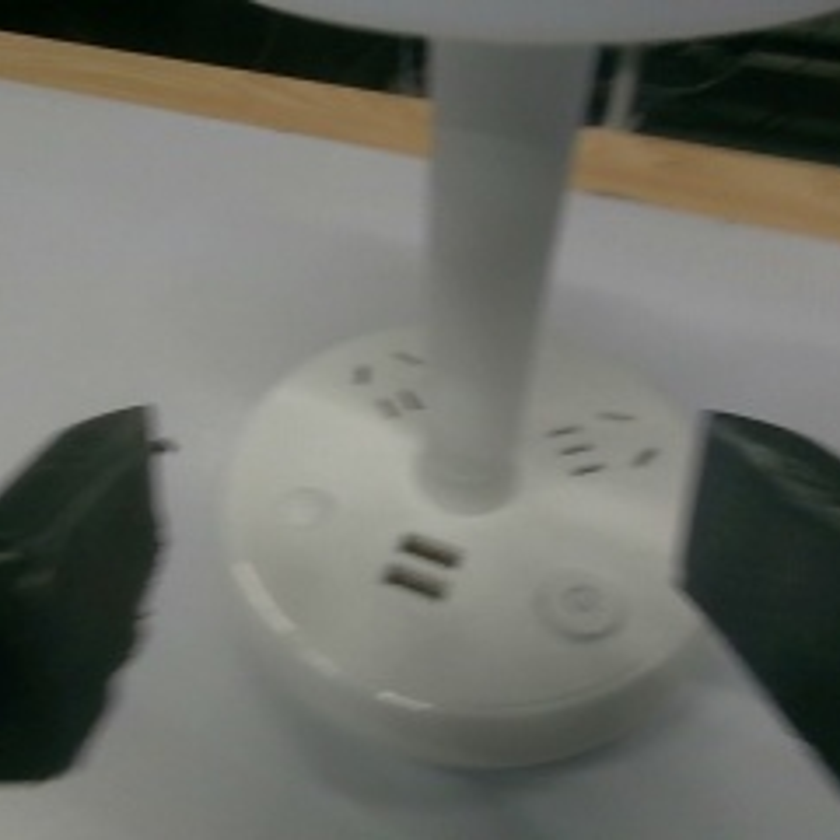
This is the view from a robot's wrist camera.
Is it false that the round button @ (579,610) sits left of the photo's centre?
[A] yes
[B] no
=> A
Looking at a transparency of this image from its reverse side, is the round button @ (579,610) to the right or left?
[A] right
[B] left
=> B
